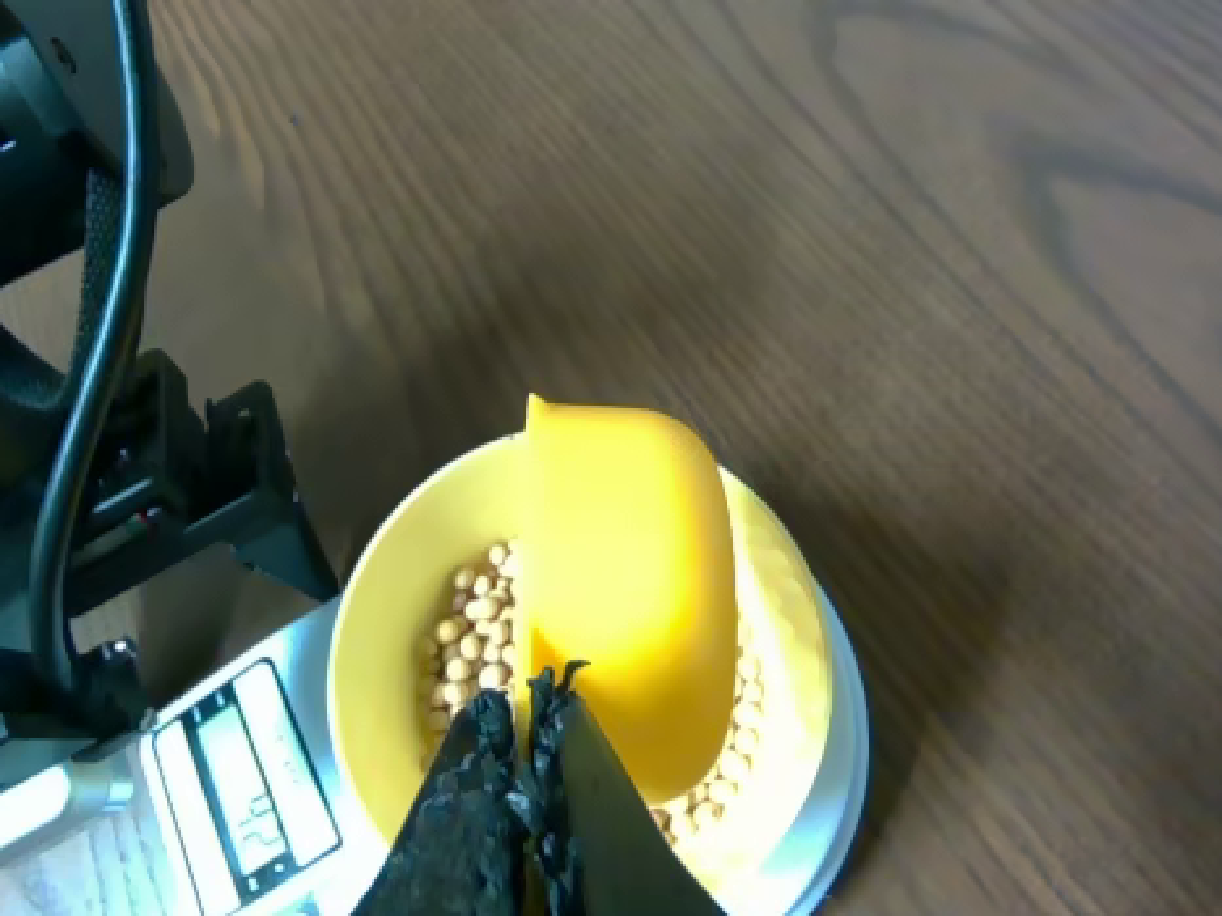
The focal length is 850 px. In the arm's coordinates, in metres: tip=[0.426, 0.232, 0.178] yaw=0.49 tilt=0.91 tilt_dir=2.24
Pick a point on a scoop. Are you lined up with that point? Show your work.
Scoop: pixel (631, 577)
Spot straight below the gripper: (635, 847)
Gap right in the picture ≈ 0.016 m
Gap up in the picture ≈ 0.024 m
Picture right, in the arm's axes = (cos(yaw), sin(yaw)) = (cos(0.49), sin(0.49)) = (0.882, 0.471)
Picture up, in the arm's axes = (-sin(yaw), cos(yaw)) = (-0.471, 0.882)
Move = gap right · picture right + gap up · picture up = 0.016 · (0.882, 0.471) + 0.024 · (-0.471, 0.882) = (0.003, 0.029) m
New position = tip + move = (0.426, 0.232) + (0.003, 0.029) = (0.429, 0.261) m
Distance to move = √(0.003² + 0.029²) = 0.029 m
Lined up (within 0.02 m)? 0.029 ≥ 0.02, so no
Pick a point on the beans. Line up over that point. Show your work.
Beans: pixel (482, 629)
Spot straight below the gripper: (635, 847)
Gap right in the picture ≈ -0.035 m
Gap up in the picture ≈ 0.055 m
Picture right, in the arm's axes = (cos(yaw), sin(yaw)) = (cos(0.49), sin(0.49)) = (0.882, 0.471)
Picture up, in the arm's axes = (-sin(yaw), cos(yaw)) = (-0.471, 0.882)
Move = gap right · picture right + gap up · picture up = -0.035 · (0.882, 0.471) + 0.055 · (-0.471, 0.882) = (-0.057, 0.032) m
New position = tip + move = (0.426, 0.232) + (-0.057, 0.032) = (0.369, 0.264) m
Distance to move = √((-0.057)² + 0.032²) = 0.065 m
Lined up before the move (within 0.02 m)? 0.065 ≥ 0.02, so no
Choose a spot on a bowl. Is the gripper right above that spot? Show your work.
Bowl: pixel (378, 616)
Spot straight below the gripper: (635, 847)
Gap right in the picture ≈ -0.059 m
Gap up in the picture ≈ 0.054 m
Picture right, in the arm's axes = (cos(yaw), sin(yaw)) = (cos(0.49), sin(0.49)) = (0.882, 0.471)
Picture up, in the arm's axes = (-sin(yaw), cos(yaw)) = (-0.471, 0.882)
Move = gap right · picture right + gap up · picture up = -0.059 · (0.882, 0.471) + 0.054 · (-0.471, 0.882) = (-0.077, 0.020) m
New position = tip + move = (0.426, 0.232) + (-0.077, 0.020) = (0.349, 0.252) m
Distance to move = √((-0.077)² + 0.020²) = 0.080 m
Lined up (within 0.02 m)? 0.080 ≥ 0.02, so no
